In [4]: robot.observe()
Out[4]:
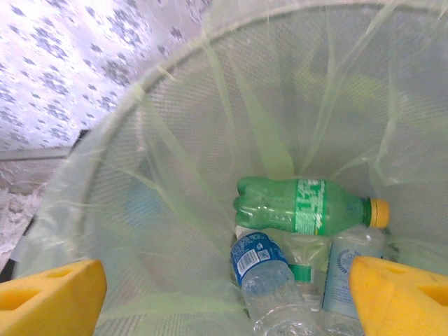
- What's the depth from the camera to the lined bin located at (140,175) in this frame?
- Approx. 18.7 cm
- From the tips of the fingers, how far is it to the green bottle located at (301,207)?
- Approx. 20.2 cm
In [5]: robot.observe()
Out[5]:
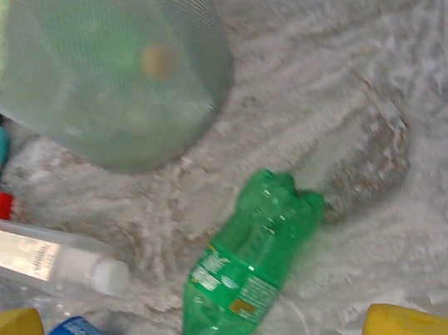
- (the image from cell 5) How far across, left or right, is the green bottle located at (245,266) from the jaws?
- Right by 2.8 cm
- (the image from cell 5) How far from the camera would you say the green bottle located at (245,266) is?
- Approx. 20.7 cm
